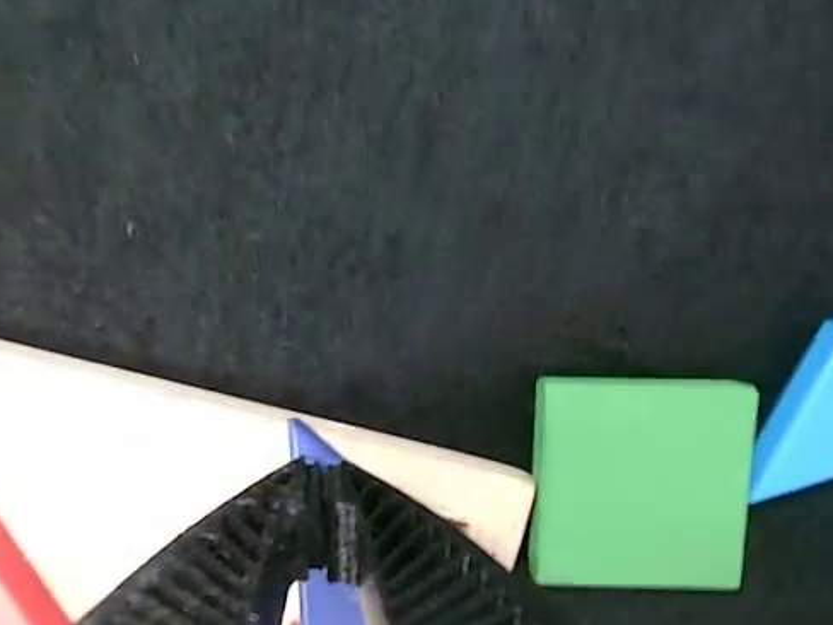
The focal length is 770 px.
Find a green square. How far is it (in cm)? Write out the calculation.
Pixel: (642, 460)
Edges: (537, 479), (748, 486)
Size in pixels = sqrt((748 - 537)^2 + (486 - 479)^2) = 211 px
Actual size: about 3.6 cm
Distance from the camera = focal length * actual size / size in pixels = 770 * 3.6 / 211 = 13.1 cm
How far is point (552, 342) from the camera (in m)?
0.14
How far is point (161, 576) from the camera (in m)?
0.10
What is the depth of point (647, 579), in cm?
13.6
